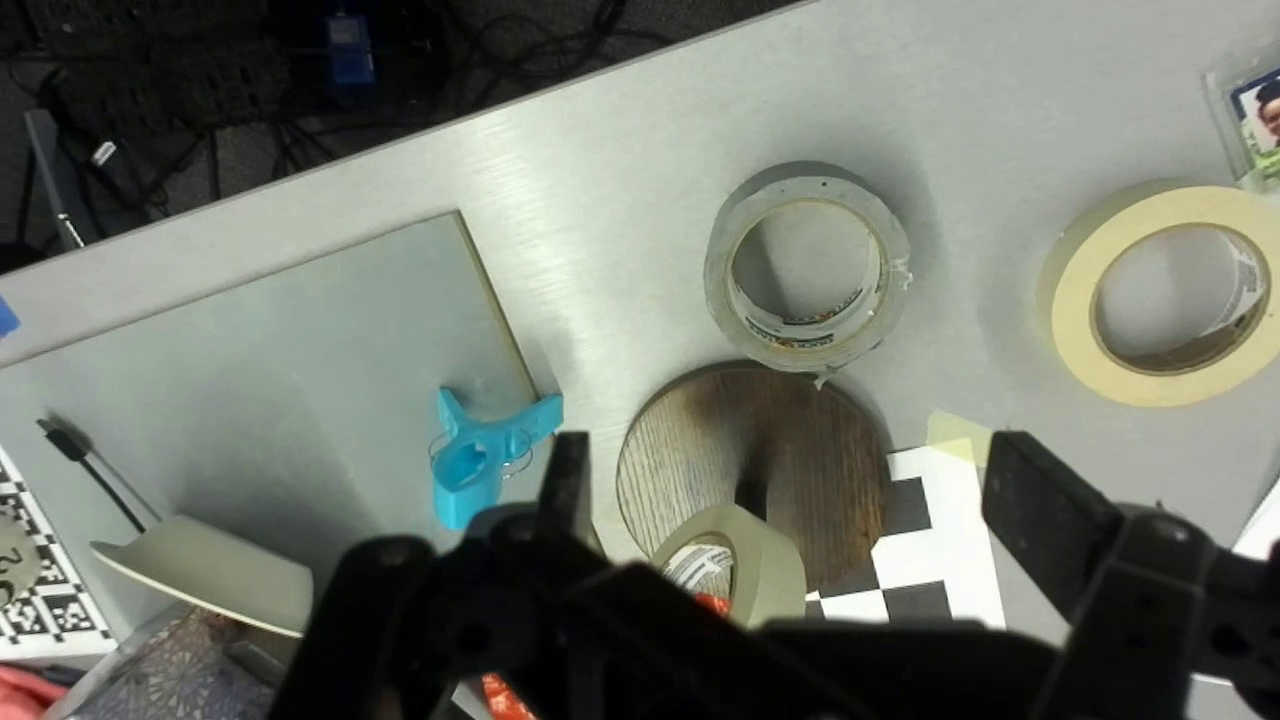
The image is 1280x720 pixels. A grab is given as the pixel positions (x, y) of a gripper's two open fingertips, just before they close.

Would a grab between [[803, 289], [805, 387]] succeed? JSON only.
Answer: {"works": true}

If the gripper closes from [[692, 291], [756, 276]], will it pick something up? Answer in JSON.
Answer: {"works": true}

